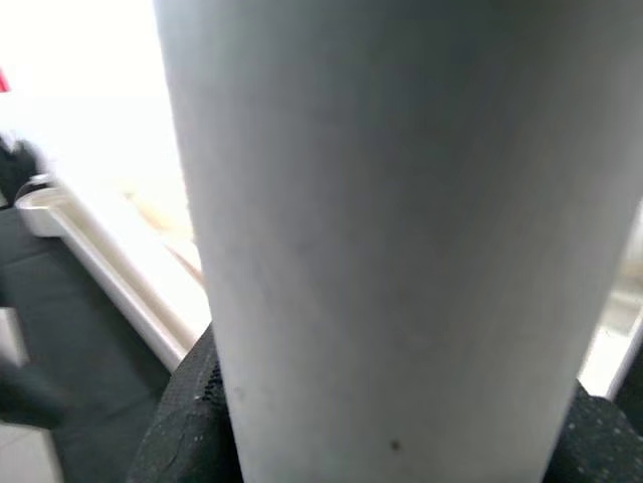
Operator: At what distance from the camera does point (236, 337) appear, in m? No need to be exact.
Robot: 0.06 m or so.
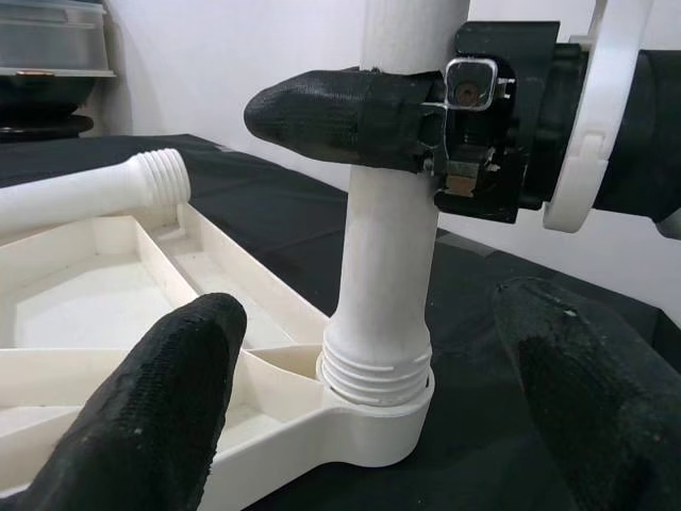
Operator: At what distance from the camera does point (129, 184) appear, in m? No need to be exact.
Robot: 0.36 m or so.
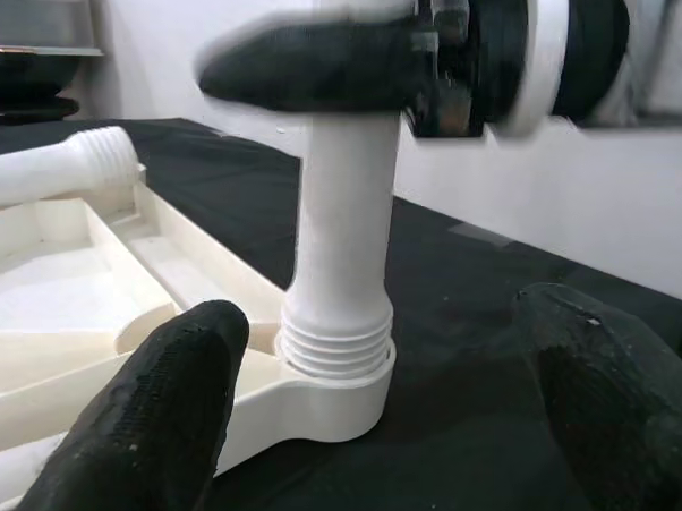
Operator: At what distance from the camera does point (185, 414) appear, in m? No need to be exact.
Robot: 0.07 m or so.
